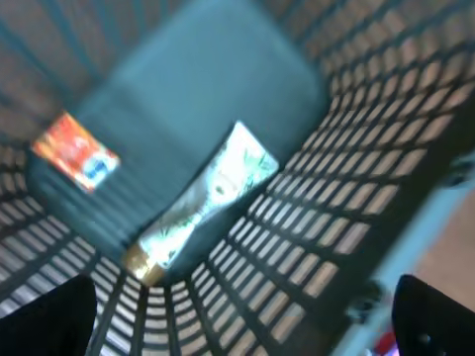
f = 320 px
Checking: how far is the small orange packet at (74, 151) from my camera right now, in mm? about 336 mm
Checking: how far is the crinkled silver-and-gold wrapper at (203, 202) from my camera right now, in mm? about 357 mm
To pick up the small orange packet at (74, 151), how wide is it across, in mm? about 50 mm
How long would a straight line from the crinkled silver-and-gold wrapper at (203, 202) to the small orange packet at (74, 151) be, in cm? about 14.5 cm
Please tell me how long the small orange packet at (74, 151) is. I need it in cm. about 7.8 cm
